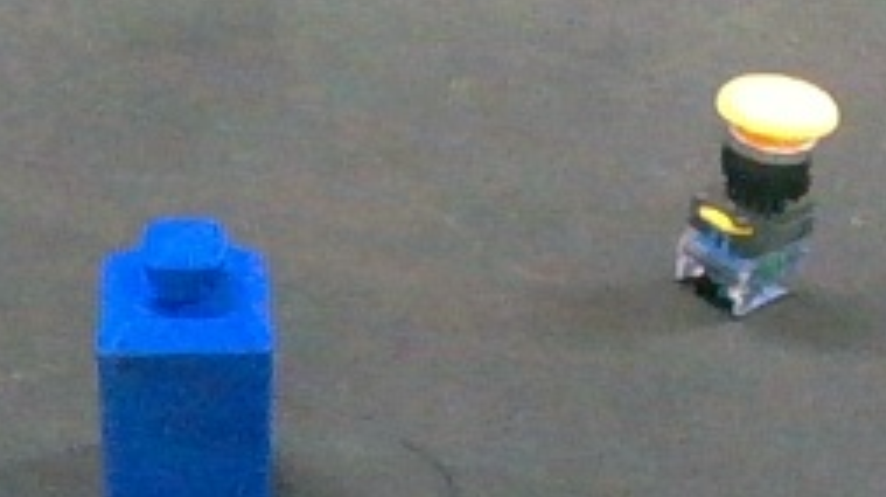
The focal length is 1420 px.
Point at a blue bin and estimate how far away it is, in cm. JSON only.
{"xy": [183, 355], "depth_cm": 36.9}
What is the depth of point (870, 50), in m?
0.726
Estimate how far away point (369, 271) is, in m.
0.530
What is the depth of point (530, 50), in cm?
71.3
